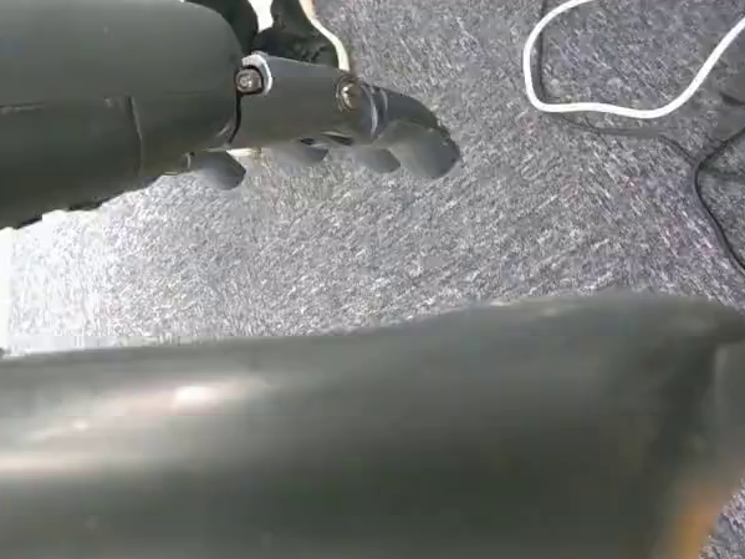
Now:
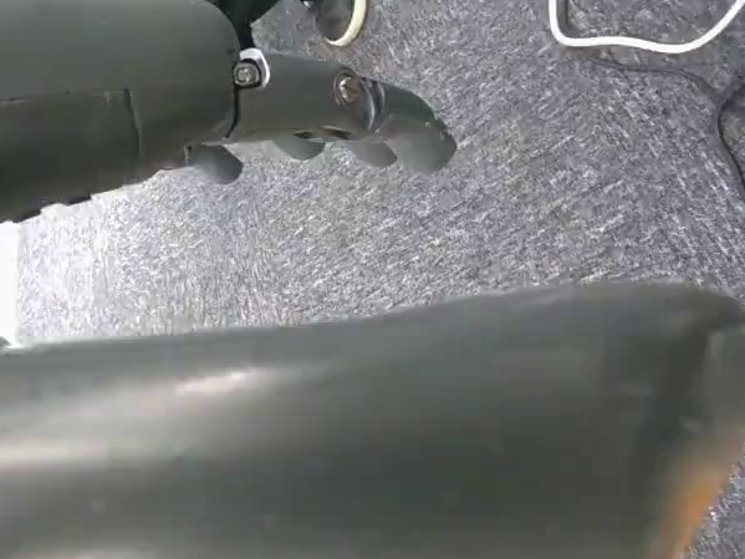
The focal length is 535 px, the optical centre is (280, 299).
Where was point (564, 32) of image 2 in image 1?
[540, 99]
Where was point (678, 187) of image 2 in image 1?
[663, 245]
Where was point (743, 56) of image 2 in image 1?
[712, 121]
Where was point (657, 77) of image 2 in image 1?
[632, 141]
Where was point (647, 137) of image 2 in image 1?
[628, 197]
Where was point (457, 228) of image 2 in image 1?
[449, 287]
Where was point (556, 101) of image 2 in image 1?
[538, 163]
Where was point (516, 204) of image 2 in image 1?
[507, 263]
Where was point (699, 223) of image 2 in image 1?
[687, 280]
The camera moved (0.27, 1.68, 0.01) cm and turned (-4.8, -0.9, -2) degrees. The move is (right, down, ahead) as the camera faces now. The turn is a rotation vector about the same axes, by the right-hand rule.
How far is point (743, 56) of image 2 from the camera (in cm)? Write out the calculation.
Match in image 1: (712, 121)
Lens distortion: too large to triangulate
Estimated depth: about 32.2 cm
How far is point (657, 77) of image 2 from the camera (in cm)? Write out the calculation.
Match in image 1: (632, 141)
Lens distortion: small
Without the rotation = (632, 141) rotated by (4.8, 0.9, 2) degrees = (661, 102)
Parallax in y = 102 - 77 = 25 px
Pixels from centre = 102 - 299 = -197 px
Depth = (focal length * move down - pixels from centre * move ahead) / parallax = (535 * 1.68 - (-197) * 0.01) / 25 = (898.8 - (-1.97)) / 25 = 900.77 / 25 = 36.0 cm
